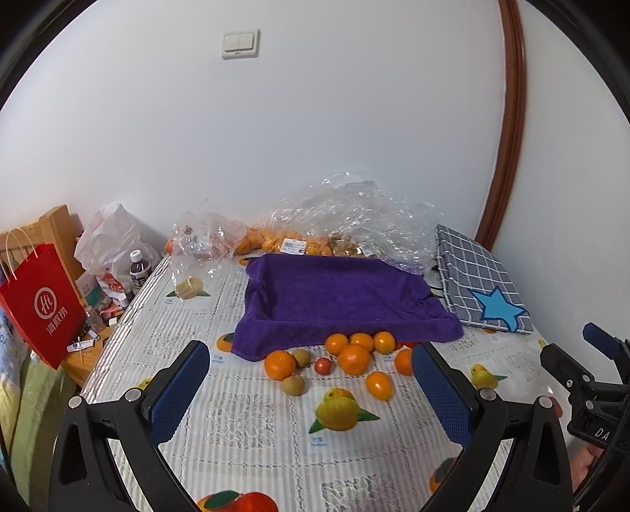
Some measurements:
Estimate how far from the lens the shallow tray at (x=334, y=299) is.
about 17 in
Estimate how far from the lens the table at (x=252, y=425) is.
about 9 in
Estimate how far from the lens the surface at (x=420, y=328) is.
about 14 in
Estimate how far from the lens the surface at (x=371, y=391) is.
about 11 in
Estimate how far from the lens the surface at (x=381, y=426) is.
about 9 in
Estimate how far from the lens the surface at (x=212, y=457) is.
about 7 in
